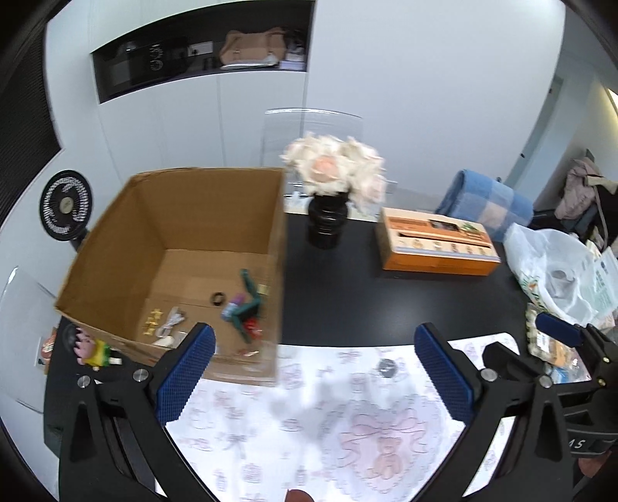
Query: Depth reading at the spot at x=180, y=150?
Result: Close to 1117 millimetres.
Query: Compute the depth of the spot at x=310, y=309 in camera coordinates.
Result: 445 millimetres.
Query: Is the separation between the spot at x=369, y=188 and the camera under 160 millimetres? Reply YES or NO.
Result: NO.
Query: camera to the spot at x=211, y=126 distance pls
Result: Close to 1031 millimetres.
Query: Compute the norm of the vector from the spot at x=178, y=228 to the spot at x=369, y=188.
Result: Roughly 378 millimetres.
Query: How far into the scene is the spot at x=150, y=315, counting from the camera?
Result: Depth: 373 millimetres.
